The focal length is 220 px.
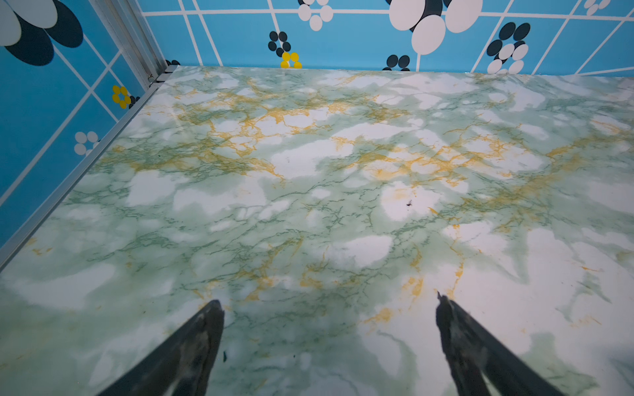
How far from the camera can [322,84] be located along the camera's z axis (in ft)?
1.19

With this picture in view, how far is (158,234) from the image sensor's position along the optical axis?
0.20m

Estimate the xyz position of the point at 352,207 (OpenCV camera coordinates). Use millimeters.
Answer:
(28, 16, 214)

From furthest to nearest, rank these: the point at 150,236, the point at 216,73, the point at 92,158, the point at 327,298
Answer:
1. the point at 216,73
2. the point at 92,158
3. the point at 150,236
4. the point at 327,298

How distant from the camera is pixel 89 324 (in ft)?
0.52

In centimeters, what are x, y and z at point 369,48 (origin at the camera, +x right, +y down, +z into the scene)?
(7.8, -22.7, 38.2)

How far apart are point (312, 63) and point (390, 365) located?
1.360 feet

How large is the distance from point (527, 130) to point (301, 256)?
0.33 metres

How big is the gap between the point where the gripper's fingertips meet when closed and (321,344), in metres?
0.07

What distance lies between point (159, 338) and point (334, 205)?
0.531 feet

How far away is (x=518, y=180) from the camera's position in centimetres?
23.5

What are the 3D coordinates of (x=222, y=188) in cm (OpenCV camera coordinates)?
(-10.5, 0.0, 22.8)

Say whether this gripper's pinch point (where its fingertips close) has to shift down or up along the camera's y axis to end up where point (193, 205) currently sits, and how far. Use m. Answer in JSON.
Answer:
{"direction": "up", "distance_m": 0.036}

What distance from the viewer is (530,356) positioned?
0.475 ft

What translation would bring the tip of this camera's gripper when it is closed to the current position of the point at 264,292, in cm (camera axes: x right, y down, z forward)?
(-4.5, 2.3, 7.4)

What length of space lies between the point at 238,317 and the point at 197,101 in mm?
299

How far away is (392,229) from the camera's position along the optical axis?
0.657ft

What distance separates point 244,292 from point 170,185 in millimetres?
140

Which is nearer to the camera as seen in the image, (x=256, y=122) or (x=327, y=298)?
(x=327, y=298)

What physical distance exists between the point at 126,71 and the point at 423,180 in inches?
17.86

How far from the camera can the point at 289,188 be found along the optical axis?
22.8 cm

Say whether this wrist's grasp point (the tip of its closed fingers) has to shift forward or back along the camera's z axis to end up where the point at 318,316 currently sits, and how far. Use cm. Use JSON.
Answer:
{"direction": "forward", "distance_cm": 6.4}

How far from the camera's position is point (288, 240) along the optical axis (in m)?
0.20

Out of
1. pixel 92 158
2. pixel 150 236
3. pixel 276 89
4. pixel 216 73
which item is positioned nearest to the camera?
pixel 150 236

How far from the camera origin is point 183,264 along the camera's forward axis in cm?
18.2

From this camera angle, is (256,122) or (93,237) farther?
(256,122)

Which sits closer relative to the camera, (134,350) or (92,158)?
(134,350)
